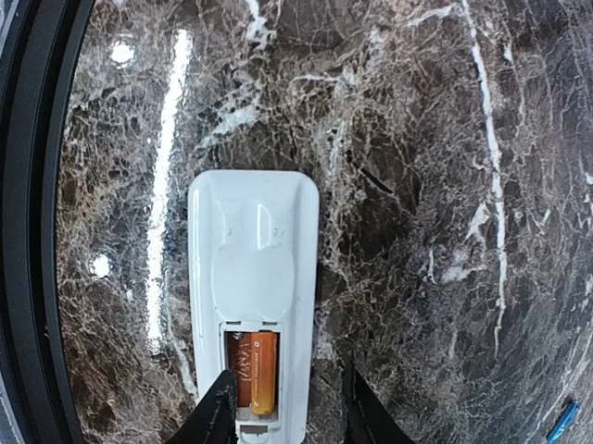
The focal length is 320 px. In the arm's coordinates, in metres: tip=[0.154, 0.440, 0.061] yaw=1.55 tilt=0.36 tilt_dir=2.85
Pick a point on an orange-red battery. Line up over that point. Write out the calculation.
Orange-red battery: at (262, 372)
Spot straight below the gripper: (283, 349)
Offset right in the image ~ -0.008 m
Offset up in the image ~ -0.010 m
Image right, in the arm's axes = (cos(yaw), sin(yaw)) = (cos(1.55), sin(1.55)) = (0.021, 1.000)
Image up, in the arm's axes = (-sin(yaw), cos(yaw)) = (-1.000, 0.021)
Move = offset right * image right + offset up * image up = -0.008 * (0.021, 1.000) + (-0.010) * (-1.000, 0.021) = (0.010, -0.008) m
New position = tip + move = (0.154, 0.440) + (0.010, -0.008) = (0.164, 0.432) m
Distance to move = sqrt(0.010**2 + (-0.008)**2) = 0.013 m
Already lined up (within 0.02 m)? 0.013 < 0.02, so yes
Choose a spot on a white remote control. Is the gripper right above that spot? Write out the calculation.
White remote control: at (252, 277)
Spot straight below the gripper: (283, 349)
Offset right in the image ~ -0.011 m
Offset up in the image ~ 0.031 m
Image right, in the arm's axes = (cos(yaw), sin(yaw)) = (cos(1.55), sin(1.55)) = (0.021, 1.000)
Image up, in the arm's axes = (-sin(yaw), cos(yaw)) = (-1.000, 0.021)
Move = offset right * image right + offset up * image up = -0.011 * (0.021, 1.000) + 0.031 * (-1.000, 0.021) = (-0.031, -0.010) m
New position = tip + move = (0.154, 0.440) + (-0.031, -0.010) = (0.123, 0.430) m
Distance to move = sqrt((-0.031)**2 + (-0.010)**2) = 0.033 m
Lined up (within 0.02 m)? 0.033 >= 0.02, so no
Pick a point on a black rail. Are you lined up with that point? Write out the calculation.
Black rail: at (28, 222)
Spot straight below the gripper: (283, 349)
Offset right in the image ~ -0.124 m
Offset up in the image ~ 0.049 m
Image right, in the arm's axes = (cos(yaw), sin(yaw)) = (cos(1.55), sin(1.55)) = (0.021, 1.000)
Image up, in the arm's axes = (-sin(yaw), cos(yaw)) = (-1.000, 0.021)
Move = offset right * image right + offset up * image up = -0.124 * (0.021, 1.000) + 0.049 * (-1.000, 0.021) = (-0.052, -0.123) m
New position = tip + move = (0.154, 0.440) + (-0.052, -0.123) = (0.102, 0.317) m
Distance to move = sqrt((-0.052)**2 + (-0.123)**2) = 0.134 m
Lined up (within 0.02 m)? 0.134 >= 0.02, so no
